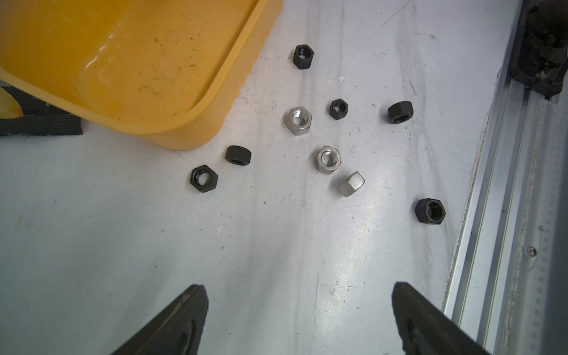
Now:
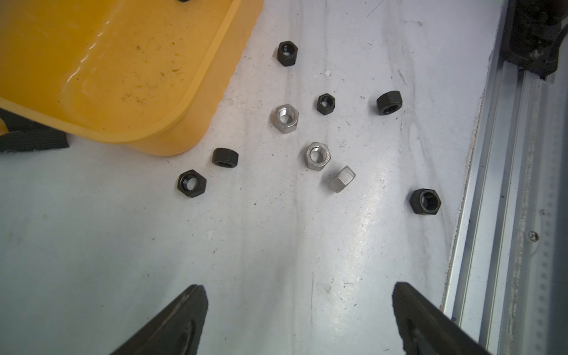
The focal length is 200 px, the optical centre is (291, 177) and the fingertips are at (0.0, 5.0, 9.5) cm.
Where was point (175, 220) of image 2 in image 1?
[186, 214]
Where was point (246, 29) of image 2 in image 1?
[266, 30]
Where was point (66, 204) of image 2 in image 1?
[77, 191]
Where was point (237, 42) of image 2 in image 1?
[257, 42]
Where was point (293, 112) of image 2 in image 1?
[307, 115]
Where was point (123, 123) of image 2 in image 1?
[138, 114]
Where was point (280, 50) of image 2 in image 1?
[296, 53]
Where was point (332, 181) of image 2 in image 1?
[342, 185]
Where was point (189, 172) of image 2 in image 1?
[202, 167]
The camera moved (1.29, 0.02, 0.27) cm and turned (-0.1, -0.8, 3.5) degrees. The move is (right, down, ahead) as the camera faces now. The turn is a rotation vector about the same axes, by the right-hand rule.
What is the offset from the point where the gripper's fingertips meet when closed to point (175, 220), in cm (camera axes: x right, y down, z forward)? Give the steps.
In image 1: (186, 214)
Lens distortion: small
With the camera's turn undone = (186, 214) rotated by (0.1, 0.8, -3.5) degrees = (192, 220)
Parallax in x = 192 - 175 = 17 px
Pixels from centre = 192 - 291 = -99 px
Depth = (focal length · move right - pixels from centre · move ahead) / parallax = (200 · 1.29 - (-99) · 0.27) / 17 = (258 - (-26.73)) / 17 = 284.73 / 17 = 16.7 cm
Right of the camera ≈ -9.6 cm
Down from the camera ≈ 3.4 cm
From the fingertips = (right, down, depth) - fingertips = (-9.6, 3.4, 16.7) - (0.0, 5.0, 9.5) = (-9.6, -1.6, 7.2) cm
Between the fingers? no
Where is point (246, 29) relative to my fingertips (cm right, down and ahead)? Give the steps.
In image 1: (266, 30)
Lens distortion: small
With the camera's turn undone = (266, 30) rotated by (0.1, 0.8, -3.5) degrees = (260, 31)
Parallax in x = 260 - 246 = 14 px
Pixels from centre = 260 - 291 = -31 px
Depth = (focal length · move right - pixels from centre · move ahead) / parallax = (200 · 1.29 - (-31) · 0.27) / 14 = (258 - (-8.37)) / 14 = 266.37 / 14 = 19.0 cm
Right of the camera ≈ -4.2 cm
Down from the camera ≈ -13.2 cm
From the fingertips = (right, down, depth) - fingertips = (-4.2, -13.2, 19.0) - (0.0, 5.0, 9.5) = (-4.2, -18.2, 9.5) cm
Between the fingers? no
